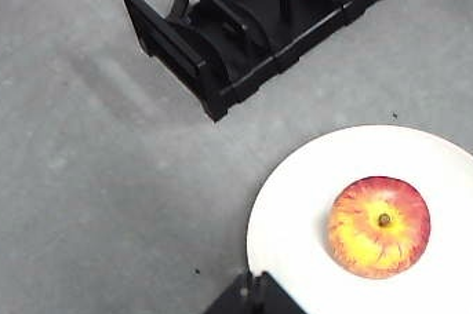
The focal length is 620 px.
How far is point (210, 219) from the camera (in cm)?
51.6
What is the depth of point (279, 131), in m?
0.553
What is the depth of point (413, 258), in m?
0.451
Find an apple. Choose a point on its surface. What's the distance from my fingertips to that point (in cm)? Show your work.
Where the fingertips would meet: pixel (253, 292), depth ≈ 13.3 cm
Apple: pixel (379, 219), depth ≈ 45.2 cm
Ahead = object depth − fingertip depth = 45.2 − 13.3 = 31.9 cm
Right of the fingertips ≈ 9.1 cm
Down from the fingertips ≈ 1.2 cm
Total distance = √(ahead² + right² + down²) = √(31.9² + 9.1² + 1.2²) = 33.2 cm
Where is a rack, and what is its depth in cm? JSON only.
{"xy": [306, 6], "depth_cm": 60.1}
